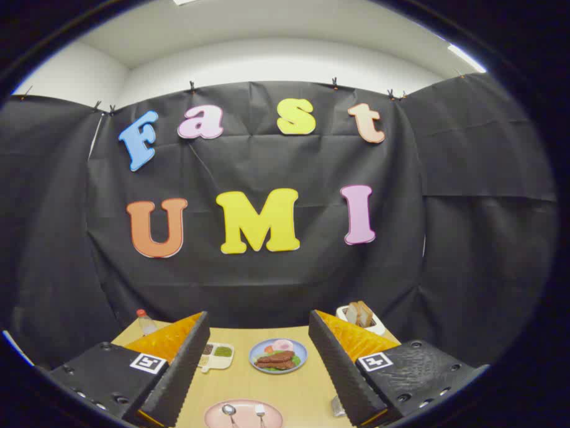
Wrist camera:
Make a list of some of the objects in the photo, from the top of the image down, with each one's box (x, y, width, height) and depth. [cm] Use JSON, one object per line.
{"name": "colorful letter", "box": [277, 98, 38, 36], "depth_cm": 80.3}
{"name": "colorful letter", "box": [348, 103, 37, 40], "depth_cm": 79.3}
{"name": "colorful letter", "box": [178, 105, 46, 34], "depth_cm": 78.5}
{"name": "colorful letter", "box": [119, 111, 39, 60], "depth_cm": 76.6}
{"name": "colorful letter", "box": [340, 185, 36, 60], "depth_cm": 84.3}
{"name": "colorful letter", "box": [216, 188, 84, 66], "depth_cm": 85.3}
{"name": "colorful letter", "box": [127, 198, 61, 60], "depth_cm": 81.3}
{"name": "clear bottle", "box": [137, 309, 21, 26], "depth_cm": 50.3}
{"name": "blue plate", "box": [248, 338, 60, 37], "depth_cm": 58.1}

